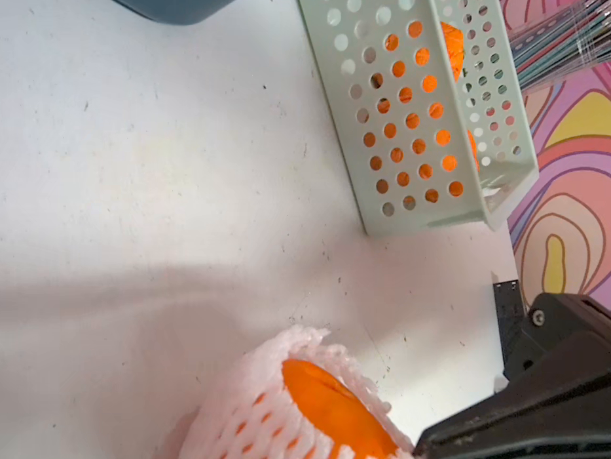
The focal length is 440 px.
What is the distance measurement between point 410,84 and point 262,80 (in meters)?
0.09

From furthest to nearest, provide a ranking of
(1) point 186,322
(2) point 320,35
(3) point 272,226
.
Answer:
(2) point 320,35 → (3) point 272,226 → (1) point 186,322

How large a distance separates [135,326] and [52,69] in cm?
8.5

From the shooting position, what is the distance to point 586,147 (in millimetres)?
675

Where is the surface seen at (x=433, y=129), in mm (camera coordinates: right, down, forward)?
(74, -53, 265)

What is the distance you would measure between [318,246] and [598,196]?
58.5 centimetres

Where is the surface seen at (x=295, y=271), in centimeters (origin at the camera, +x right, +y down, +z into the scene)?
(-0.6, 2.2, 23.4)

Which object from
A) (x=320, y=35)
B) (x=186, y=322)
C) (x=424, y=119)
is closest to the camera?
(x=186, y=322)

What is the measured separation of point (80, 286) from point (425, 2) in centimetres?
22.3

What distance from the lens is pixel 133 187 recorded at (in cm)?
16.5

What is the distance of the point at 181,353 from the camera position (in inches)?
6.45

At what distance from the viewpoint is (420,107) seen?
26.7 cm

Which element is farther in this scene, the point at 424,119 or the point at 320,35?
the point at 320,35

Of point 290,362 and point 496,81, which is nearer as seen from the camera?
point 290,362

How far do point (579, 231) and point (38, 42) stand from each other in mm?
725

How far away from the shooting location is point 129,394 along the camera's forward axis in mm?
144

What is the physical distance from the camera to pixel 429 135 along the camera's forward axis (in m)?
0.27

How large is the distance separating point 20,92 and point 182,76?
0.07 meters

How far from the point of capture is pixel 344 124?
0.976ft

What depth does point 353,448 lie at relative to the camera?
12.3 centimetres

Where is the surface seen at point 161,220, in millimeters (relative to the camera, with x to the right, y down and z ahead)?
(-56, -3, 170)

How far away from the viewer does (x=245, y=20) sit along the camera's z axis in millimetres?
249

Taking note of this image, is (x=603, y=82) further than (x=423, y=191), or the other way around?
(x=603, y=82)
